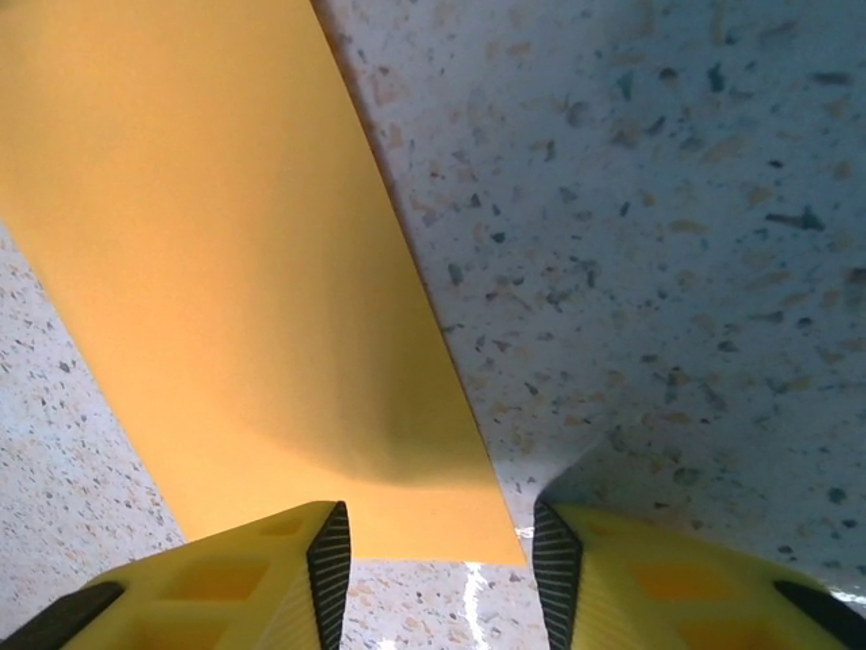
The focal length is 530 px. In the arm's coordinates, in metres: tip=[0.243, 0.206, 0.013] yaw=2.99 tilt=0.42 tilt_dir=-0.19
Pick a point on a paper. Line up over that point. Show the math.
Paper: at (196, 209)
Going straight down, the gripper lands at: (456, 503)
Error right in the image ≈ -0.049 m
Error up in the image ≈ 0.050 m
Image right, in the arm's axes = (cos(yaw), sin(yaw)) = (cos(2.99), sin(2.99)) = (-0.989, 0.151)
Image up, in the arm's axes = (-sin(yaw), cos(yaw)) = (-0.151, -0.989)
Move = error right × image right + error up × image up = -0.049 × (-0.989, 0.151) + 0.050 × (-0.151, -0.989) = (0.041, -0.057) m
Target = tip + move = (0.243, 0.206) + (0.041, -0.057) = (0.284, 0.149) m
Length of the move = √(0.041² + (-0.057)²) = 0.070 m
Lined up already (within 0.02 m)? 0.070 ≥ 0.02, so no
